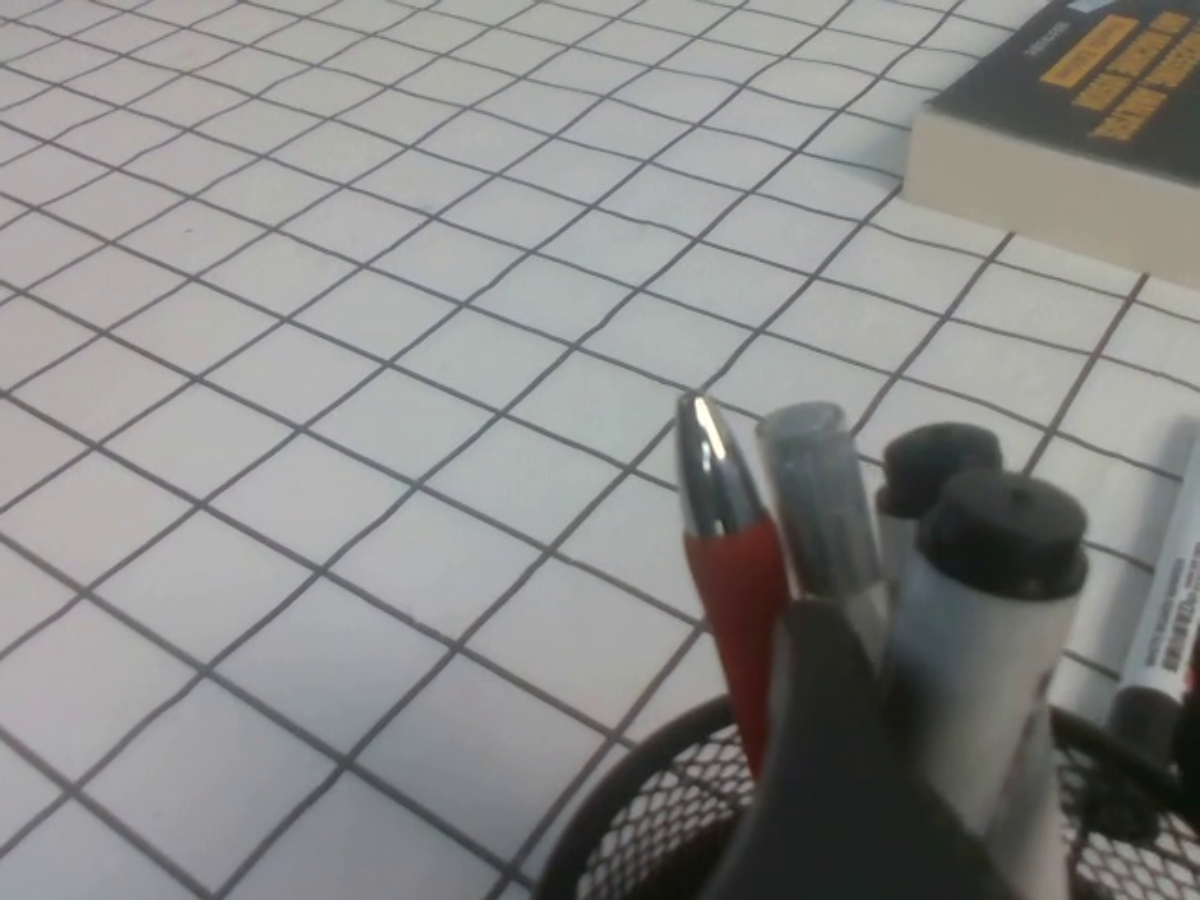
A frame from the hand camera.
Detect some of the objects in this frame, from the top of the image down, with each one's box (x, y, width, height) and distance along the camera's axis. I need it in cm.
- black book: [906, 0, 294, 287]; 40.2 cm
- red pen: [675, 396, 114, 380]; 13.2 cm
- white marker: [876, 422, 127, 167]; 12.9 cm
- white marker: [1108, 426, 92, 341]; 25.2 cm
- white marker: [887, 471, 201, 365]; 10.3 cm

